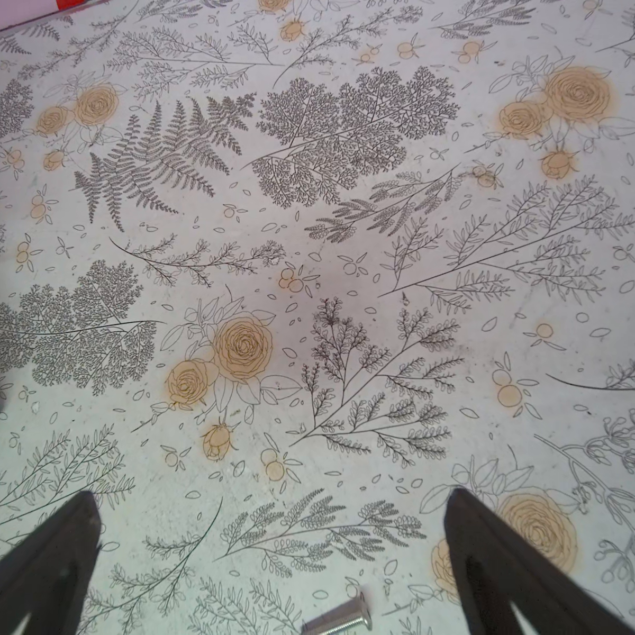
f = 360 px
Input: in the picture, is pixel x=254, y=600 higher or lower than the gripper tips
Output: lower
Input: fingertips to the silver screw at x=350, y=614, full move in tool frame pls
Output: right by 4.0 cm; down by 12.6 cm; forward by 3.8 cm
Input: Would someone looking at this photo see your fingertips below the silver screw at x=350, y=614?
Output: no
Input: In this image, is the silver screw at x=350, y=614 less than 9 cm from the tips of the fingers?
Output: no
